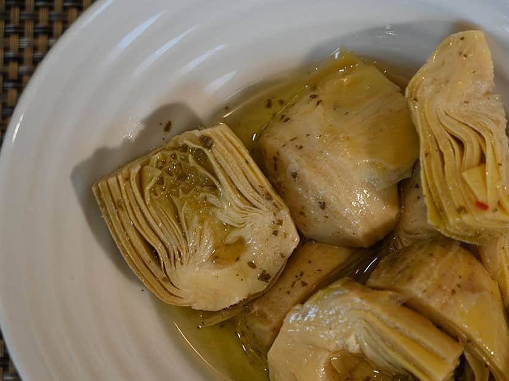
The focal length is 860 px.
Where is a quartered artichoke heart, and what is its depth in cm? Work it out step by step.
Pixel: (465, 142)
Edge pixels: (448, 36), (479, 243)
Apparent size = √((479 − 448)² + (243 − 36)²) = 209 px
Actual size ≈ 4.7 cm
Depth = focal length × actual size / apparent size = 860 × 4.7 / 209 = 19.3 cm
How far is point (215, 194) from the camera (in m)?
0.202
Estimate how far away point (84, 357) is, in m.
0.198
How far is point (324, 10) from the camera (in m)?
0.207
